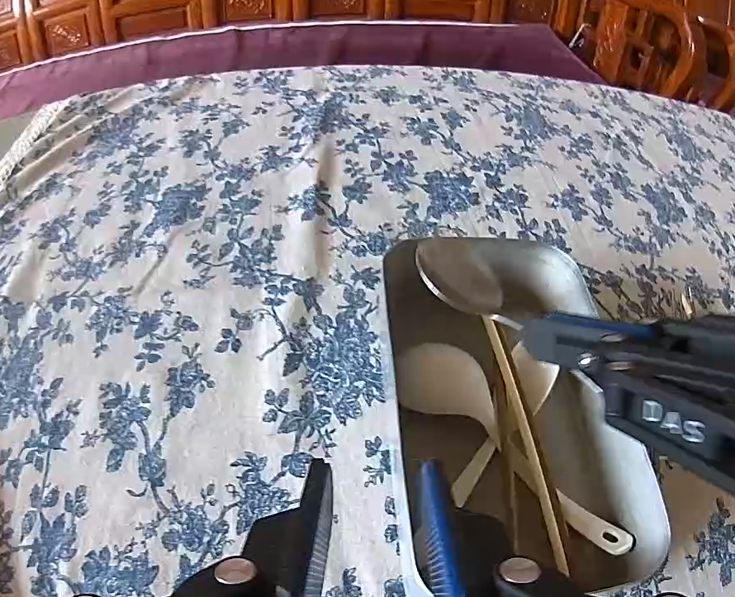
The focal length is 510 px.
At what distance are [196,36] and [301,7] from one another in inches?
10.24

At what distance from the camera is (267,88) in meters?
0.557

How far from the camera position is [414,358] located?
281 millimetres

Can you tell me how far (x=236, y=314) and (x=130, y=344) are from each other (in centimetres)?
7.4

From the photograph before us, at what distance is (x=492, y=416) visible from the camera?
0.262 metres

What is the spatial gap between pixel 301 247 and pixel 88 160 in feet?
0.919

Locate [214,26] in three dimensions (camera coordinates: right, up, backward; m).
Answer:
(-0.375, 0.677, -1.086)

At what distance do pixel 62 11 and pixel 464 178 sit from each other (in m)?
1.210

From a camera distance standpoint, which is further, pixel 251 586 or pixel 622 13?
pixel 622 13

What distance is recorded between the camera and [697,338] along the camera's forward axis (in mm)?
168

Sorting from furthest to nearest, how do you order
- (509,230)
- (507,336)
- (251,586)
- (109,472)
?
(509,230)
(507,336)
(109,472)
(251,586)

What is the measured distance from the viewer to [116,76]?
0.882 meters

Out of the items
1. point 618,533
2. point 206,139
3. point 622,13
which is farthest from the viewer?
point 622,13

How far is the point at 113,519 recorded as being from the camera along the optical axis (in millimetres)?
229

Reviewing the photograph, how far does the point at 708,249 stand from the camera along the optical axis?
40.6 centimetres

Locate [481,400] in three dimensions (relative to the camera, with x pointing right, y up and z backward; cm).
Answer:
(6.1, -5.5, -26.5)

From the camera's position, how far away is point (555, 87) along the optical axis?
0.612m

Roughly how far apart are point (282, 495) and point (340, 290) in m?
0.147

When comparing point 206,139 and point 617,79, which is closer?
point 206,139

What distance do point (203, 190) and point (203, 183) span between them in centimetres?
1.1

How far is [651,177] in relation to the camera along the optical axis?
478 millimetres

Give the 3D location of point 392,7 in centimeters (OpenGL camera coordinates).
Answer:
(5.7, 71.9, -110.1)

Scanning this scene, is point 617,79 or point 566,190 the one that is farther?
point 617,79
